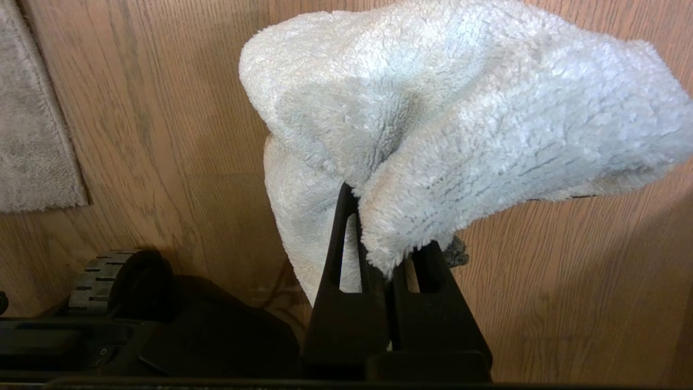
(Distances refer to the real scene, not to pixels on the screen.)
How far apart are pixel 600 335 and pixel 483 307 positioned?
0.204 meters

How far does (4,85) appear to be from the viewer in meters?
0.422

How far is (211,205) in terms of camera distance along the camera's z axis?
0.491 meters

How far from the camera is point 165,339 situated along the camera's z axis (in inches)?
14.01

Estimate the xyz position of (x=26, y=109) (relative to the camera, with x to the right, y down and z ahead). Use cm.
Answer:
(-40.6, -10.8, 43.1)

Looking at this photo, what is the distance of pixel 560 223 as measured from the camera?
50.0 cm

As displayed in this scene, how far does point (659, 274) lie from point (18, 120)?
91.9 centimetres

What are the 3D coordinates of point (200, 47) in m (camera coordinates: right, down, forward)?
(-0.176, -0.175, 0.409)

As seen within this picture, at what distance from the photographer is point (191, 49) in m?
0.410

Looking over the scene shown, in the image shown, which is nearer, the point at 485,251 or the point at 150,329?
the point at 150,329

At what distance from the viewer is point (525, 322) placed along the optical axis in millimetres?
571

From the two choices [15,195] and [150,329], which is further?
[15,195]

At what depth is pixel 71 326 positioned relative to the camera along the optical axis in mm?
355

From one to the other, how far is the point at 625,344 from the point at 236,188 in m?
0.676

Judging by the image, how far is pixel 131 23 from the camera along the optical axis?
399 mm

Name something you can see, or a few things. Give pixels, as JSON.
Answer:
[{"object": "cloth", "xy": [460, 119]}]

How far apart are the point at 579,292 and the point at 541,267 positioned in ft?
0.266
